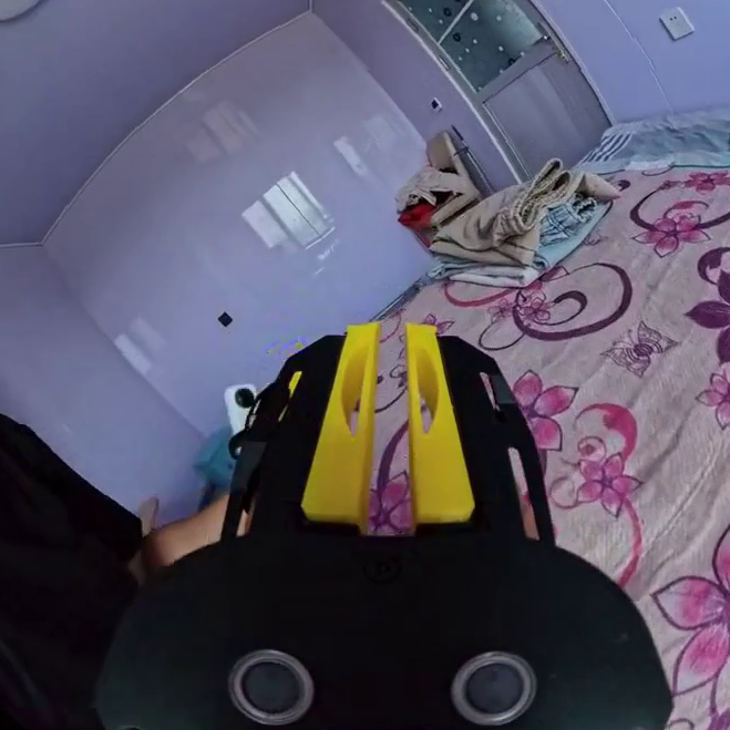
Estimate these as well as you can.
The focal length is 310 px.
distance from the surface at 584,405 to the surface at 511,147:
75.9 inches.
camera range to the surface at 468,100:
56.1 inches.
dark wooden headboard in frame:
False.
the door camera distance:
38.4 inches.
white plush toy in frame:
False.
